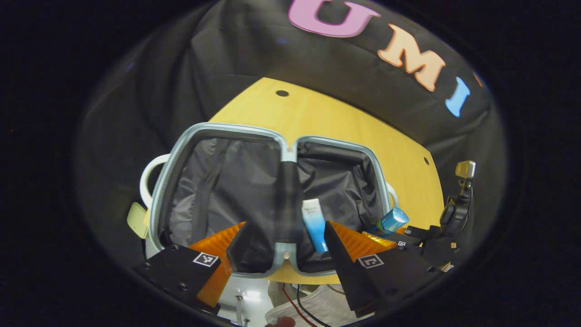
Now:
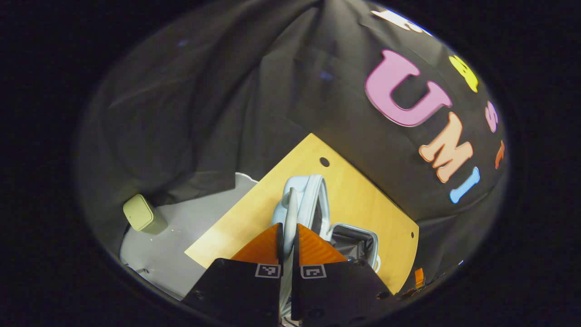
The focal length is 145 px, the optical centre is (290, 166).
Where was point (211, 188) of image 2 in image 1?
hidden
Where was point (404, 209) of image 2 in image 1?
[402, 131]
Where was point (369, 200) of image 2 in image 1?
[352, 123]
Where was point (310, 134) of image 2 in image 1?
[263, 78]
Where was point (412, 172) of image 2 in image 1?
[388, 83]
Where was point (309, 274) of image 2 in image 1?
on the gripper
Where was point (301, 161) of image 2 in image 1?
[252, 99]
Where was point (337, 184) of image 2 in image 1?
[301, 109]
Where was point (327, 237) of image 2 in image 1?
[289, 157]
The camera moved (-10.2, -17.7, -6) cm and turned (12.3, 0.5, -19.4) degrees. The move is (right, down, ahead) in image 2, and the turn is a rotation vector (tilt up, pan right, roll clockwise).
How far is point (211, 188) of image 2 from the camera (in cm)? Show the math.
Match in image 1: hidden, so can't triangulate
Depth: about 96.5 cm
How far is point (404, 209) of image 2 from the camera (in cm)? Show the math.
Match in image 1: (402, 131)
Lens distortion: too large to triangulate
Depth: about 65.7 cm
